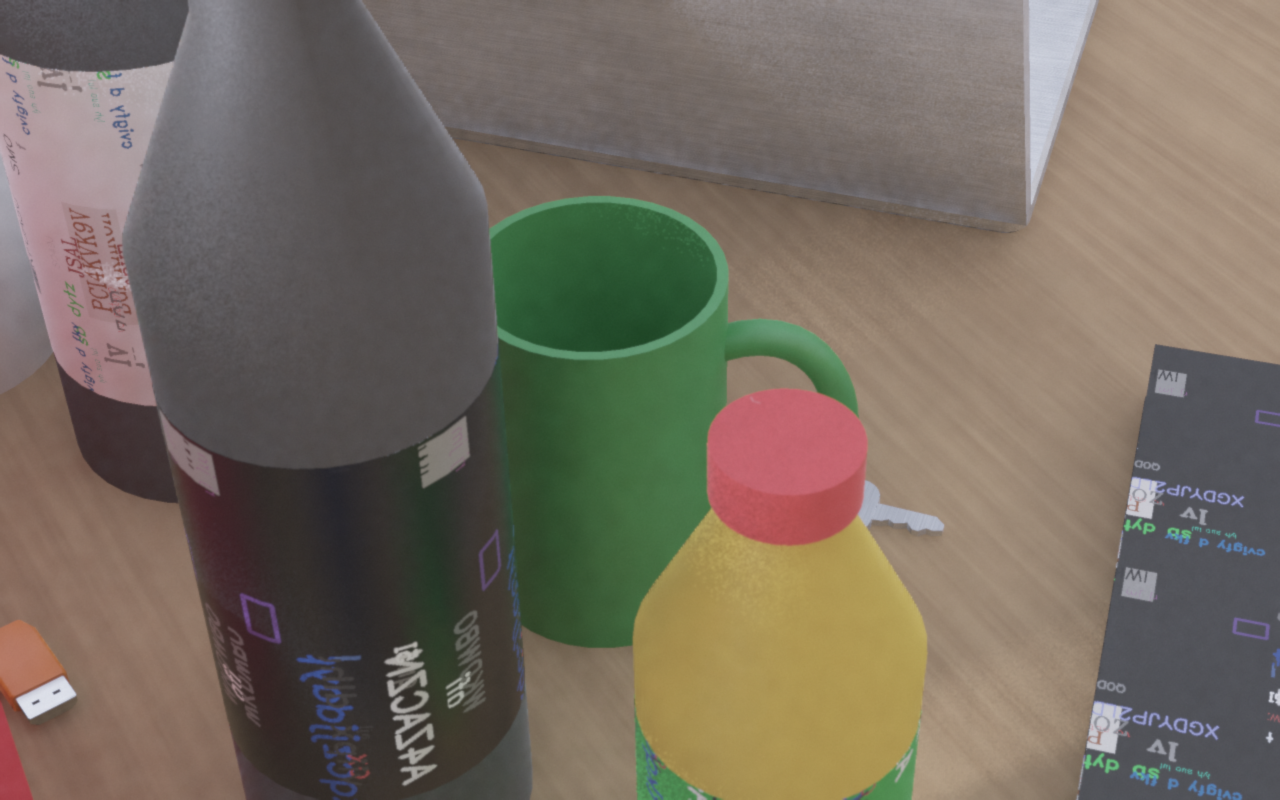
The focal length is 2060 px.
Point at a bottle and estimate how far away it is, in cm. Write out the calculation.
Pixel: (779, 625)
Edge pixels: (647, 594), (909, 594)
Size in the image = 909 - 647 = 262 px
True size: about 5.3 cm
Depth = focal length * true size / size in the image = 2060 * 5.3 / 262 = 41.7 cm
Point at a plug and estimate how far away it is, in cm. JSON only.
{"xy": [32, 674], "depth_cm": 57.4}
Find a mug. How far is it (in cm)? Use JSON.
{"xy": [616, 410], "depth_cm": 53.0}
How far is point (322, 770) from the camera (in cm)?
49.0
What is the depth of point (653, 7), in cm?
63.9
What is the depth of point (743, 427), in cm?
39.0
